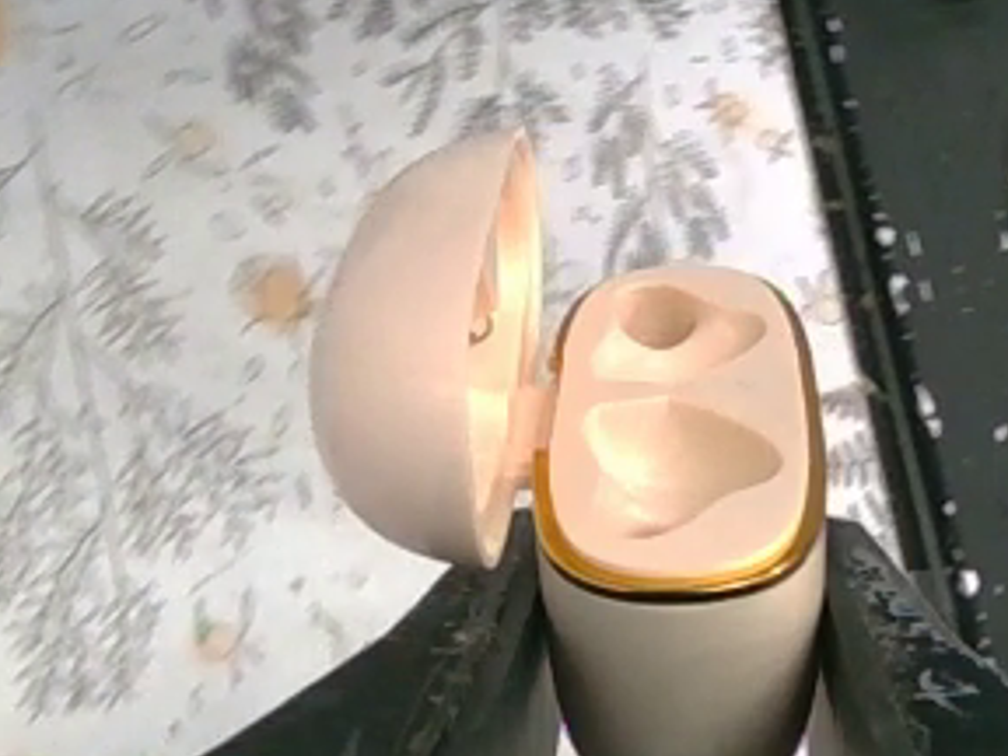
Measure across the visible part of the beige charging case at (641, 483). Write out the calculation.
Real size ~ 5.0 cm
Edges: (379, 197), (810, 667)
Apparent size = sqrt((810 - 379)**2 + (667 - 197)**2) = 638 px
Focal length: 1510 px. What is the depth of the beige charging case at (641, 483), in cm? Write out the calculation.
Distance from the camera = focal length * real size / apparent size = 1510 * 5.0 / 638 = 11.8 cm
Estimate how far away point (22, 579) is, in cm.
36.5
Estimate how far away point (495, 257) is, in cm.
11.8
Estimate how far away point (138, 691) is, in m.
0.364
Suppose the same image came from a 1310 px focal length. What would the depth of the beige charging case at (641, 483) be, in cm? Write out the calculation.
Distance from the camera = focal length * real size / apparent size = 1310 * 5.0 / 638 = 10.3 cm
